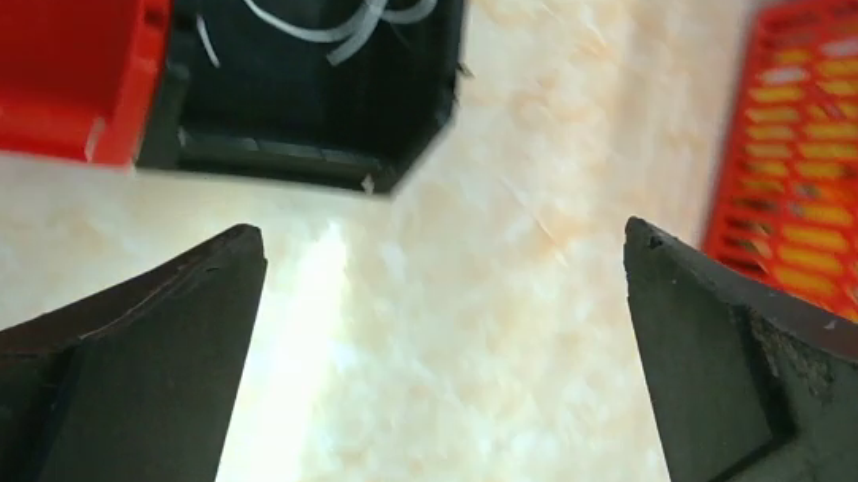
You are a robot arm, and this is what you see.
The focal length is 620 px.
**Should the basket at (x=825, y=205) be moved right or left so that it lands in the horizontal middle of the photo?**
Left.

**Is the black tray at (x=275, y=113) hovering to the left of the claw? True or false?**
True.

**Considering only the vertical axis of the image, is the black tray at (x=275, y=113) down or up from the basket at (x=825, y=205)?**
Up.

